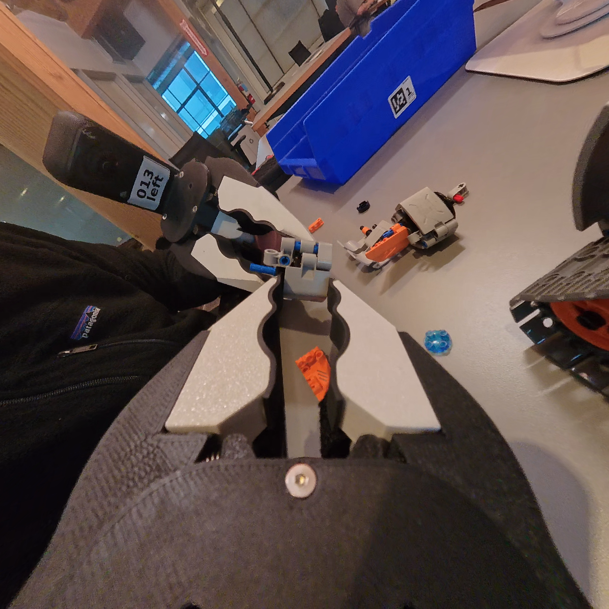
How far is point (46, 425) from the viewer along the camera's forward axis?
0.616ft

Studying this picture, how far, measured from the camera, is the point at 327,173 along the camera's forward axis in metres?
0.367

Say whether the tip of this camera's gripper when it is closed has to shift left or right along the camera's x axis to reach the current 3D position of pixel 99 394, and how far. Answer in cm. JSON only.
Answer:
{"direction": "left", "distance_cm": 17.1}

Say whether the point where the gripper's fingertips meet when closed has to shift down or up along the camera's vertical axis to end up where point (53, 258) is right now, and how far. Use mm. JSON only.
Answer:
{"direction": "up", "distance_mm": 35}

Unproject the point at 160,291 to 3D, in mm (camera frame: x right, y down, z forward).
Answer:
(-212, -18, 377)

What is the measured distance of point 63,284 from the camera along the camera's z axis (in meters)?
0.263

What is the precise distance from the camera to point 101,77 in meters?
3.481

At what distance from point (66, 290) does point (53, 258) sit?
1.80 inches

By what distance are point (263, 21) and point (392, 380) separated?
7.254 meters

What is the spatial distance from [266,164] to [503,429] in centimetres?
70.0

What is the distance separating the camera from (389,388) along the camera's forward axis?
0.238 feet

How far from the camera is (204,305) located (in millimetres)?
419

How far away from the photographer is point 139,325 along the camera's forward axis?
0.941ft

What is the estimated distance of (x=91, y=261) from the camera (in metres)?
0.326

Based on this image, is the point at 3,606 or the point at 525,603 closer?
the point at 525,603

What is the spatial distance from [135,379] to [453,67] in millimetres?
562

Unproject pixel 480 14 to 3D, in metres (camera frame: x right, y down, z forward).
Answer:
(0.302, -0.499, 0.439)

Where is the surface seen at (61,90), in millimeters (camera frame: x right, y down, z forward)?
(-509, -447, 534)

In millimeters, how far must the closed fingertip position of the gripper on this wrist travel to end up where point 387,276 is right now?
102

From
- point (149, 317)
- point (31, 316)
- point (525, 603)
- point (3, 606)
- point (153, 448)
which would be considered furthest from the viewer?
point (149, 317)

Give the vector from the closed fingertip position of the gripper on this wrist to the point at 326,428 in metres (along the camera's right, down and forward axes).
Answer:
(0.015, 0.100, 0.023)

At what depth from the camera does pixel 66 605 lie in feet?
0.118

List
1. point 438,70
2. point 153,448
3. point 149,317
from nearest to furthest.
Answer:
point 153,448, point 149,317, point 438,70

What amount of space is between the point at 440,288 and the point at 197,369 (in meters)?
0.172

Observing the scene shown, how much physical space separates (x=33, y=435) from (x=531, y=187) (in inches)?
15.70

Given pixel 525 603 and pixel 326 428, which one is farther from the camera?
pixel 326 428

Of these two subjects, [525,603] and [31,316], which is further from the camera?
[31,316]
